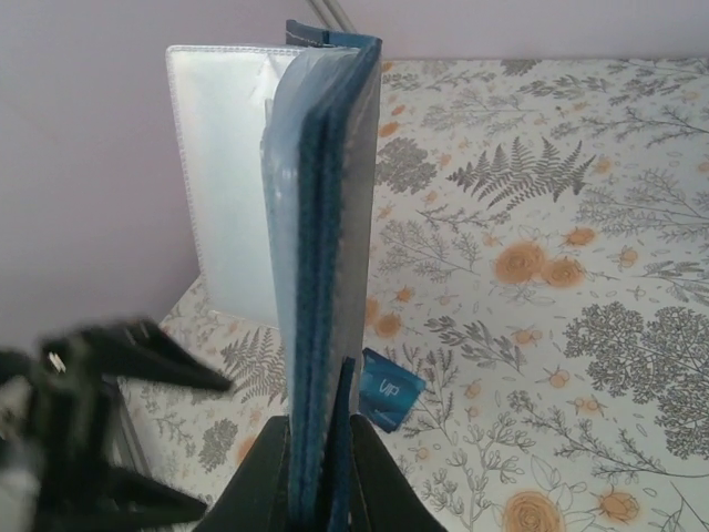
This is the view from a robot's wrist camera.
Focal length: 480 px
Range to the surface at column 230, row 115?
(A) 22.2 cm
(B) 13.5 cm
Answer: (B) 13.5 cm
how far between the surface at column 531, row 299 and the surface at column 230, row 115
(A) 36.1 cm
(B) 17.1 cm
Answer: (A) 36.1 cm
How far is the surface at column 16, row 318 from me, looking through this camera?
(A) 16.3 cm
(B) 32.9 cm
(C) 66.7 cm
Answer: (C) 66.7 cm
